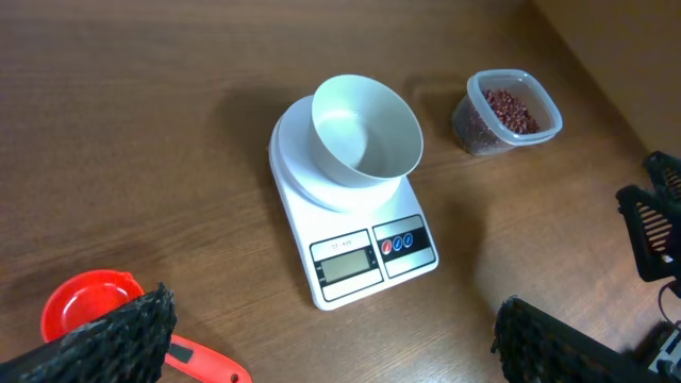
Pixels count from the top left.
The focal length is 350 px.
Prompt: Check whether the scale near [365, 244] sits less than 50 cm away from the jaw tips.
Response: yes

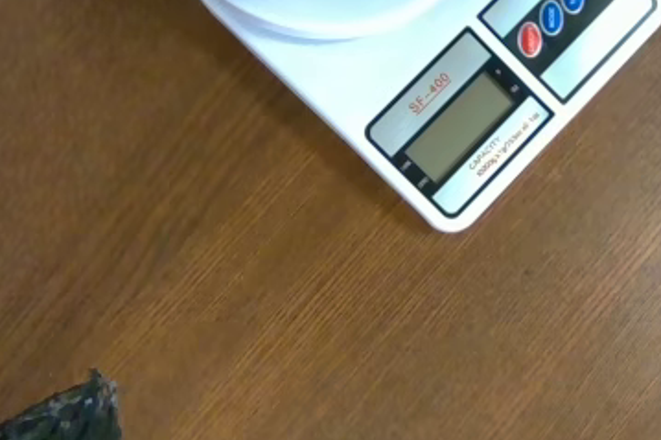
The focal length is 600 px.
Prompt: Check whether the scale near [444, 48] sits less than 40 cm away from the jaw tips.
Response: yes

